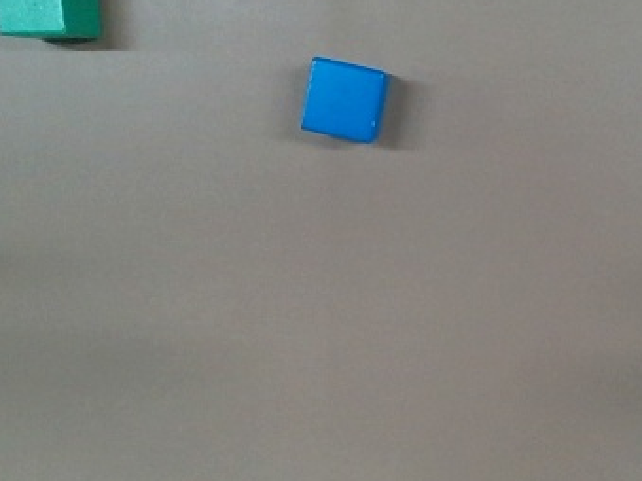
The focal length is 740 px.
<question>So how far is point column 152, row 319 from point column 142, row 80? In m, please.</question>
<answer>Approximately 0.189 meters.</answer>
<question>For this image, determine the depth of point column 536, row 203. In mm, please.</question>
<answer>536 millimeters.</answer>
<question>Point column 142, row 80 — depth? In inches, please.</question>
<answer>The camera is 22.8 inches from point column 142, row 80.</answer>
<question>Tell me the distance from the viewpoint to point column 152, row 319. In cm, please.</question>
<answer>It's about 61.8 centimeters away.</answer>
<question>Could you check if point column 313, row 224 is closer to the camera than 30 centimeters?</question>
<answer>no</answer>
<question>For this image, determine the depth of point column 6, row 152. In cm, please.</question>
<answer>The camera is 61.3 centimeters from point column 6, row 152.</answer>
